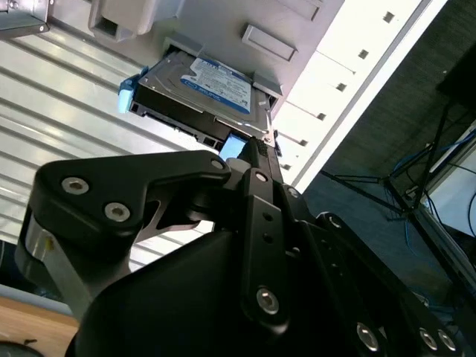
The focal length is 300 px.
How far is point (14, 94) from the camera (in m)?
0.352
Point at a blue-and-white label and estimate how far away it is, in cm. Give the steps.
Position in the image: (216, 81)
Edge pixels: (190, 68), (250, 98)
Size in the image = √((250 - 190)² + (98 - 68)²) = 67 px
Real size ≈ 5.7 cm
Distance = focal length · real size / size in the image = 300 · 5.7 / 67 = 25.5 cm
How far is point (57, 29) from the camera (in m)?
0.312
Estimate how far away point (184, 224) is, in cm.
11.2
